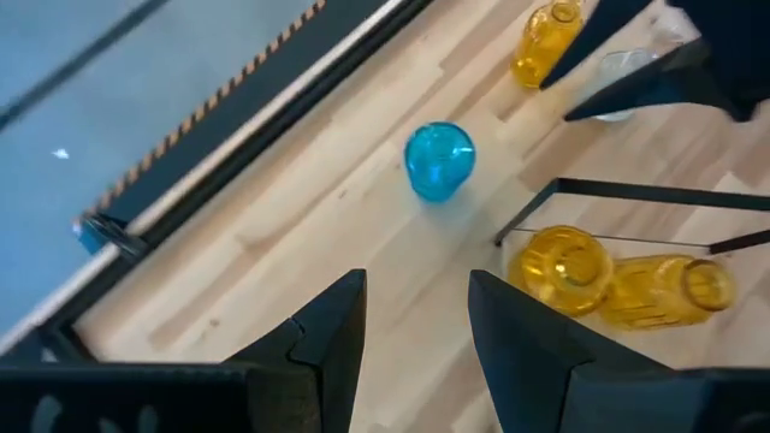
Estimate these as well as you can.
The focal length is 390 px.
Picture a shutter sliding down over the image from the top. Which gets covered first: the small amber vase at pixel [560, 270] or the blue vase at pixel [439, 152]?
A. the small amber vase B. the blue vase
B. the blue vase
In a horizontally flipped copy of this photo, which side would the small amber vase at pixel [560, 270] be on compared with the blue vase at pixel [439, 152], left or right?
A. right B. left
B. left
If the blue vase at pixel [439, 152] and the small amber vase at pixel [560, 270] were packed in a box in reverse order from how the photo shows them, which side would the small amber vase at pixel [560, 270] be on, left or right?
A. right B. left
B. left
